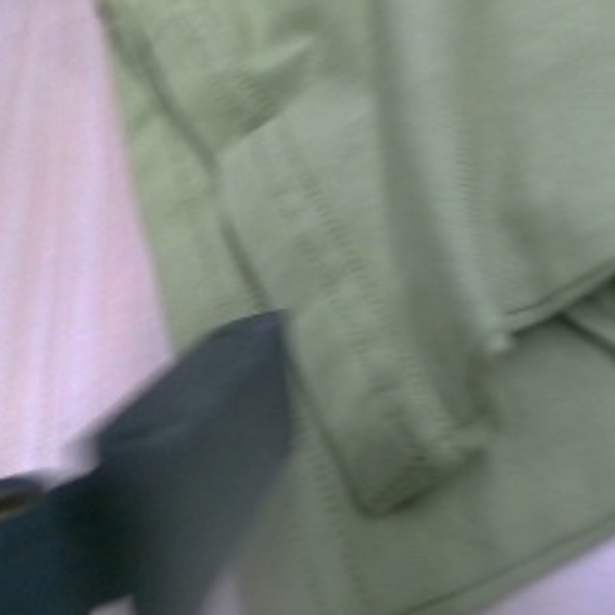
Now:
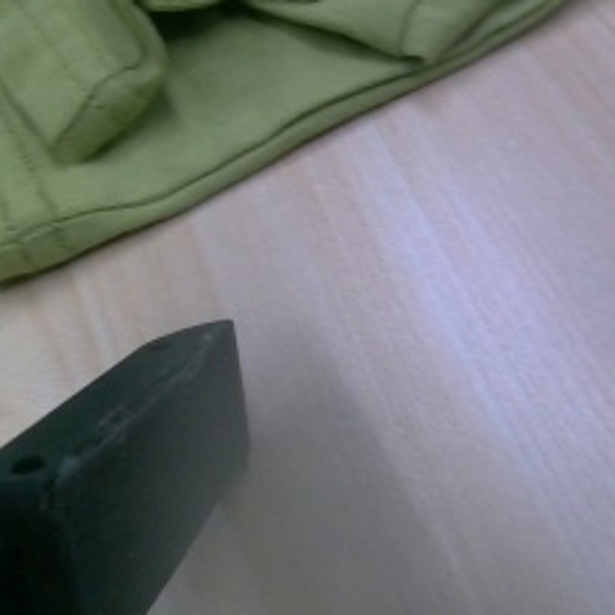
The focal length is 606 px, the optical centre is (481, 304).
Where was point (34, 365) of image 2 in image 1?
out of view
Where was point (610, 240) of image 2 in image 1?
out of view
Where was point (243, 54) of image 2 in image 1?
[555, 379]
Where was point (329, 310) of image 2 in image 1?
out of view
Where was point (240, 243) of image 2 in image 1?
out of view
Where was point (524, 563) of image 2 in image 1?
out of view
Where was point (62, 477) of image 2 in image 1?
on the gripper
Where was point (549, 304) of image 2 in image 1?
out of view
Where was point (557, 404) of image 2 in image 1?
out of view
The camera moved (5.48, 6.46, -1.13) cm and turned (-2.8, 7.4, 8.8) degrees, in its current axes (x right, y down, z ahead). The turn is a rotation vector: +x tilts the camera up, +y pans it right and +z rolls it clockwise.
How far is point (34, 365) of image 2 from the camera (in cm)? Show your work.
In image 1: out of view, so can't triangulate
Depth ≈ 10.4 cm
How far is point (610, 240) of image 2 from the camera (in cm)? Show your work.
In image 1: out of view, so can't triangulate
Depth ≈ 11.4 cm
